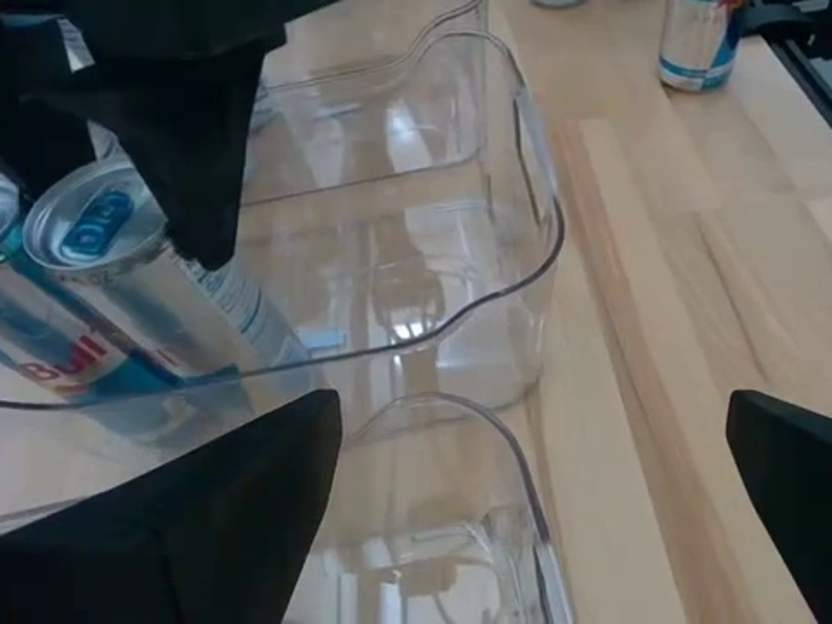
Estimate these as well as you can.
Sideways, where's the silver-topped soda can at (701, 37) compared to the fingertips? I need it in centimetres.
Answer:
Right by 12.2cm
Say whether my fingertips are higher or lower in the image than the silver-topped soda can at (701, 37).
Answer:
Lower
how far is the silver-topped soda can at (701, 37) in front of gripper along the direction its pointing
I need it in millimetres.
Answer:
305mm
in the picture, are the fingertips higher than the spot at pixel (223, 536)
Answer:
Yes
